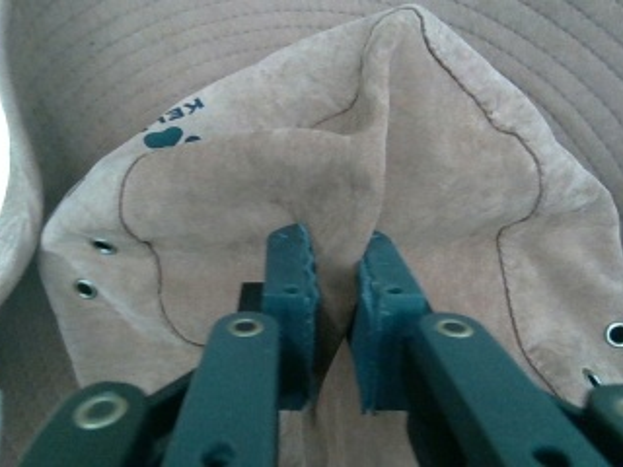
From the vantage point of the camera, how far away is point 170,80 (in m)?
0.188

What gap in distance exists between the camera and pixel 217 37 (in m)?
0.189

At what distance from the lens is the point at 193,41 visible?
0.189m

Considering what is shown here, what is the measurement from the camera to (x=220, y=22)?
18.9 centimetres

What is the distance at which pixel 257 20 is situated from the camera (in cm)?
19.0
